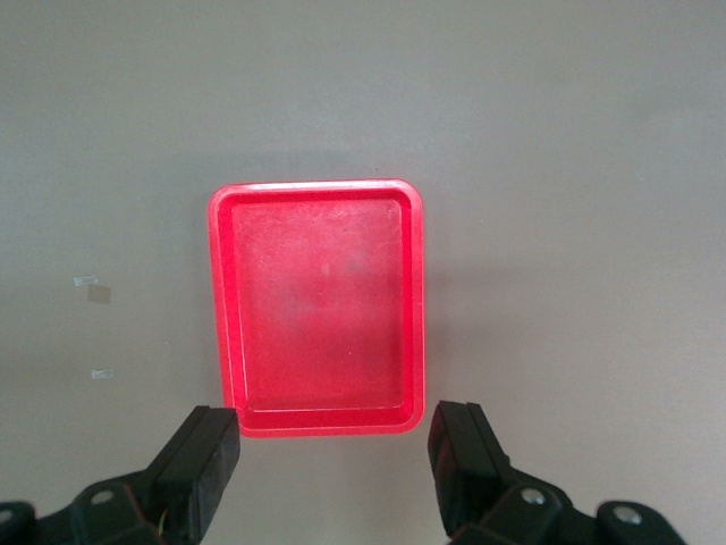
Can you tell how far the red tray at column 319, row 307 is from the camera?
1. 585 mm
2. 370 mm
1. 585 mm
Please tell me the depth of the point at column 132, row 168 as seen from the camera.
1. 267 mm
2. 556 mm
2. 556 mm
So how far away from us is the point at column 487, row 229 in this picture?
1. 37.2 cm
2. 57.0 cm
2. 57.0 cm
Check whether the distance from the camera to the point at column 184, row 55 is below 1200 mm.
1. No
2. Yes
2. Yes
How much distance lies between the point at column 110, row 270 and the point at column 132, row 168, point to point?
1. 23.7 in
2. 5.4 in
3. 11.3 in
2. 5.4 in
